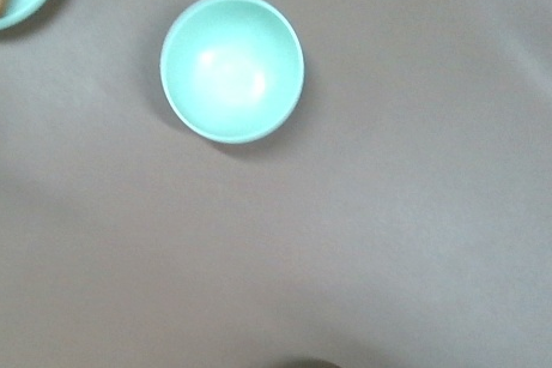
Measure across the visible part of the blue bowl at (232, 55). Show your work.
True span ≈ 13.5 cm
Opposite edges: (161, 68), (303, 68)
Span in pixels = 303 − 161 = 142 px
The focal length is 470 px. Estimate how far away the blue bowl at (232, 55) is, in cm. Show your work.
Distance from the camera = focal length × true span ÷ span in pixels = 470 × 13.5 ÷ 142 = 44.7 cm
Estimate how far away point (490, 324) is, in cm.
52.9
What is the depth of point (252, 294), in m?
0.527
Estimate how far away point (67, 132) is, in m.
0.503
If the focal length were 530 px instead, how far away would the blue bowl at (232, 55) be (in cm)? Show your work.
Distance from the camera = focal length × true span ÷ span in pixels = 530 × 13.5 ÷ 142 = 50.4 cm
